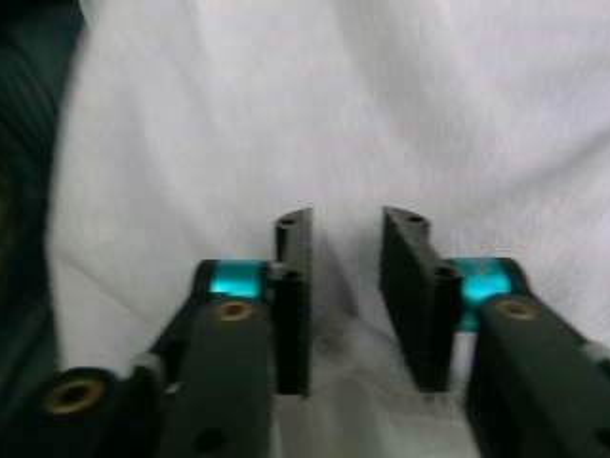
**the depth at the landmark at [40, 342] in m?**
no landmark visible

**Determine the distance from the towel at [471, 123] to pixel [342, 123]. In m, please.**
0.044 metres

